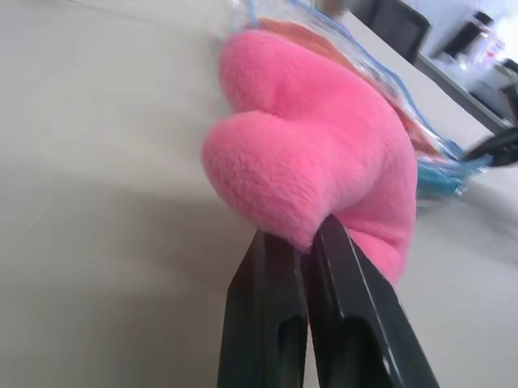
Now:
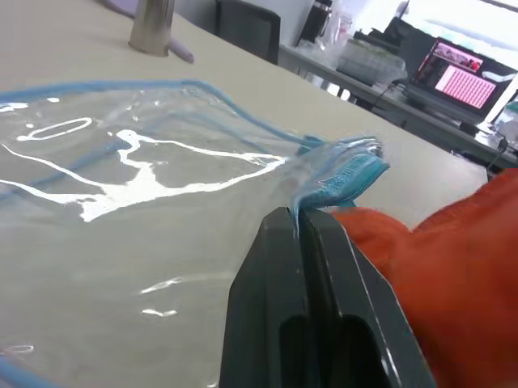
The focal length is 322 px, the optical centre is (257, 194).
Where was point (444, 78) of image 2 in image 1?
out of view
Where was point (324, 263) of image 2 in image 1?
on the gripper
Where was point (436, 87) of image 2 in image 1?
out of view
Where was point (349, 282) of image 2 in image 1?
on the gripper
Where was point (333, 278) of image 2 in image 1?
on the gripper
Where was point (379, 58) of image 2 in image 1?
out of view
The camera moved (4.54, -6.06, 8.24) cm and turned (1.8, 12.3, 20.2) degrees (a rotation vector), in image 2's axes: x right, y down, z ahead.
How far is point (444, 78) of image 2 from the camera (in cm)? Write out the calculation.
Same point in image 1: out of view, so can't triangulate
Depth ≈ 108.9 cm
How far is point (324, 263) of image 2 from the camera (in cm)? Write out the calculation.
Same point in image 1: it moves with the camera, so can't triangulate
Depth ≈ 6.6 cm
